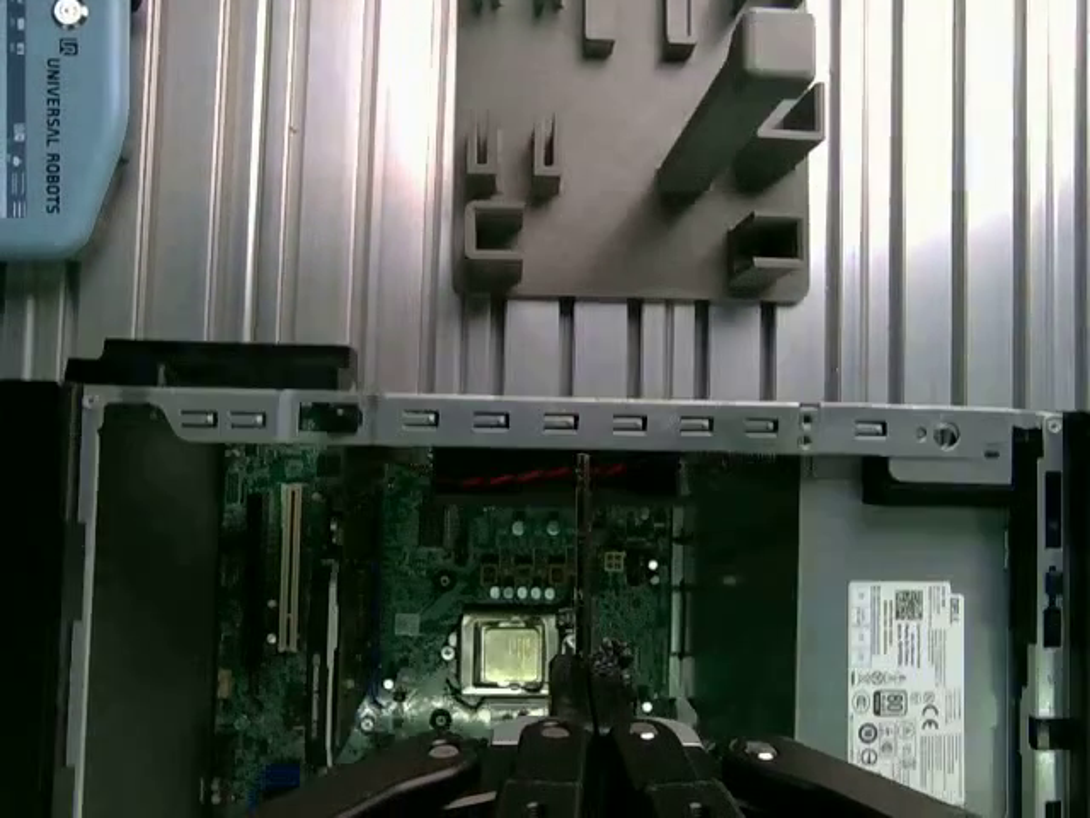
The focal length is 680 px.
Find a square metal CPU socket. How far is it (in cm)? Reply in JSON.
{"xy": [508, 646], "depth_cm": 36.2}
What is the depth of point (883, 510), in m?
0.24
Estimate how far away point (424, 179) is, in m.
0.39
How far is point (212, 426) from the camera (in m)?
0.21
